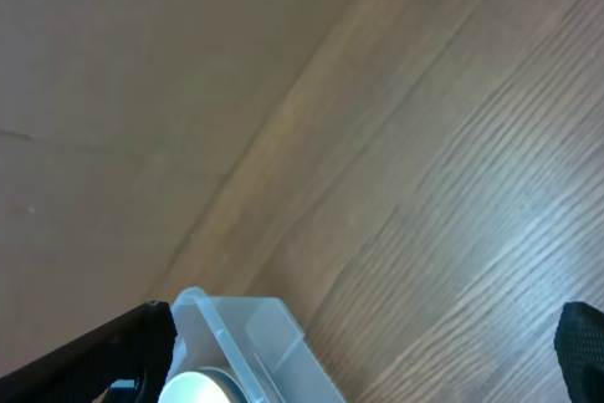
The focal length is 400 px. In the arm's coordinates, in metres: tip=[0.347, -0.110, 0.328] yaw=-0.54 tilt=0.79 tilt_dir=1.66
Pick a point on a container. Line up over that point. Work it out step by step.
Container: at (240, 332)
Going straight down, the gripper lands at: (545, 270)
Offset right in the picture ≈ -0.301 m
Offset up in the picture ≈ -0.071 m
Picture right, in the arm's axes = (cos(yaw), sin(yaw)) = (cos(-0.54), sin(-0.54)) = (0.858, -0.514)
Picture up, in the arm's axes = (-sin(yaw), cos(yaw)) = (0.514, 0.858)
Move = offset right × picture right + offset up × picture up = -0.301 × (0.858, -0.514) + (-0.071) × (0.514, 0.858) = (-0.295, 0.094) m
New position = tip + move = (0.347, -0.110) + (-0.295, 0.094) = (0.052, -0.016) m
Distance to move = √((-0.295)² + 0.094²) = 0.310 m
Lined up to begin with (within 0.02 m)? 0.310 ≥ 0.02, so no
